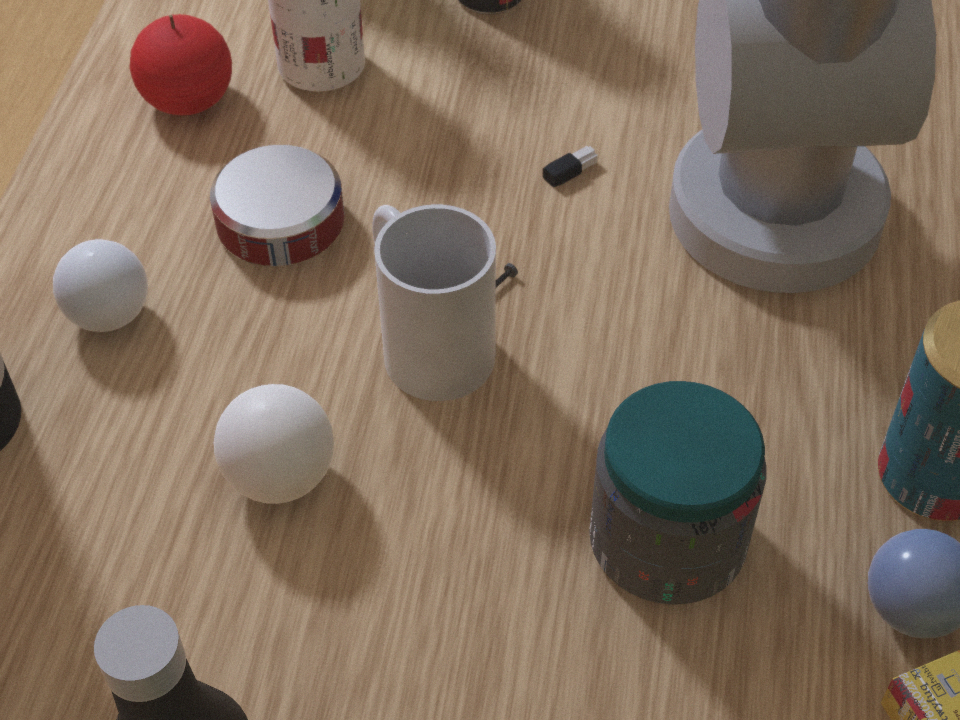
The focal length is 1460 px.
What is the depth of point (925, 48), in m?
0.820
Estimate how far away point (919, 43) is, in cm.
81.9
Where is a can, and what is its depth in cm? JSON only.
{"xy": [277, 205], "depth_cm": 93.5}
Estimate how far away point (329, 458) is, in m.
0.815
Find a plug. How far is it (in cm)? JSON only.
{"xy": [569, 166], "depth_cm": 99.0}
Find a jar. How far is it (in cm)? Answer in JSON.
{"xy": [677, 492], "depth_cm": 72.5}
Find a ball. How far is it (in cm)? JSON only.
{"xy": [100, 285], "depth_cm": 87.4}
